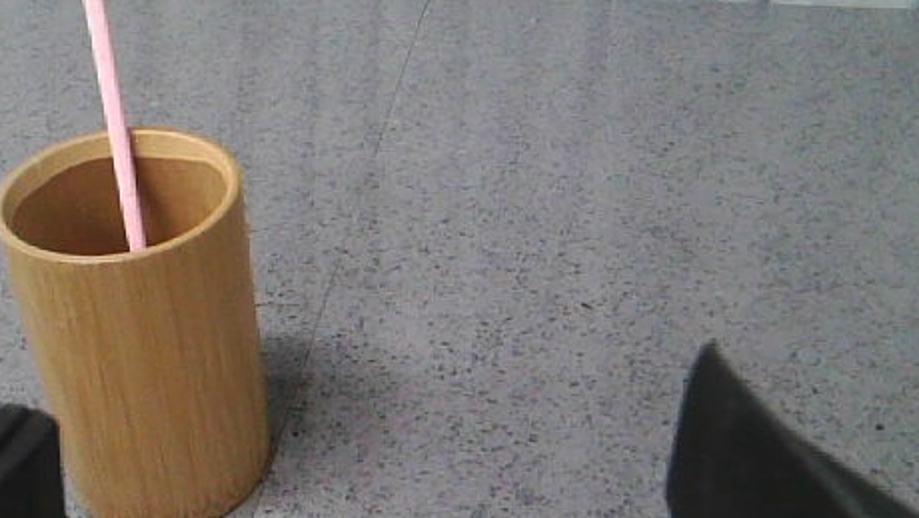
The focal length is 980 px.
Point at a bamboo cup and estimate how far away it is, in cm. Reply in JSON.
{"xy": [140, 337], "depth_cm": 31.4}
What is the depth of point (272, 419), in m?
0.415
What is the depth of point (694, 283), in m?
0.476
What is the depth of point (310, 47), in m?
0.708
